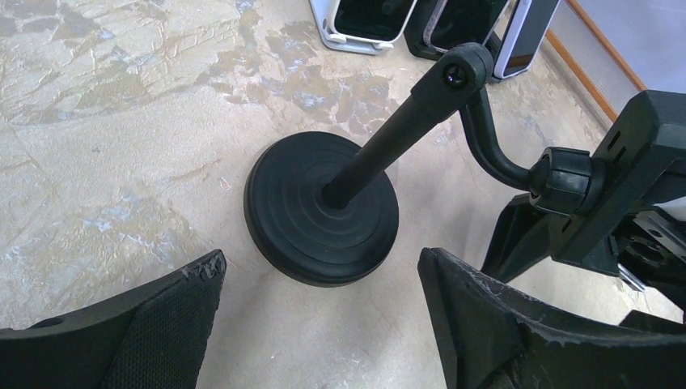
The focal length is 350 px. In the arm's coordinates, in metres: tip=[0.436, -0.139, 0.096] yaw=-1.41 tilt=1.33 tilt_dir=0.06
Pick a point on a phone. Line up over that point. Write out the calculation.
Phone: pixel (525, 38)
Going straight down, the gripper lands at: (282, 294)
Offset right in the image ≈ 0.235 m
Offset up in the image ≈ 0.290 m
Image right, in the arm's axes = (cos(yaw), sin(yaw)) = (cos(-1.41), sin(-1.41)) = (0.160, -0.987)
Image up, in the arm's axes = (-sin(yaw), cos(yaw)) = (0.987, 0.160)
Move = offset right × image right + offset up × image up = 0.235 × (0.160, -0.987) + 0.290 × (0.987, 0.160) = (0.324, -0.186) m
New position = tip + move = (0.436, -0.139) + (0.324, -0.186) = (0.760, -0.325) m
Length of the move = √(0.324² + (-0.186)²) = 0.374 m
Lined up already (within 0.02 m)? 0.374 ≥ 0.02, so no
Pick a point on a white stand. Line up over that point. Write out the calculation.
White stand: pixel (339, 42)
Going straight down, the gripper lands at: (282, 294)
Offset right in the image ≈ 0.028 m
Offset up in the image ≈ 0.220 m
Image right, in the arm's axes = (cos(yaw), sin(yaw)) = (cos(-1.41), sin(-1.41)) = (0.160, -0.987)
Image up, in the arm's axes = (-sin(yaw), cos(yaw)) = (0.987, 0.160)
Move = offset right × image right + offset up × image up = 0.028 × (0.160, -0.987) + 0.220 × (0.987, 0.160) = (0.222, 0.008) m
New position = tip + move = (0.436, -0.139) + (0.222, 0.008) = (0.658, -0.131) m
Length of the move = √(0.222² + 0.008²) = 0.222 m
Lined up already (within 0.02 m)? 0.222 ≥ 0.02, so no
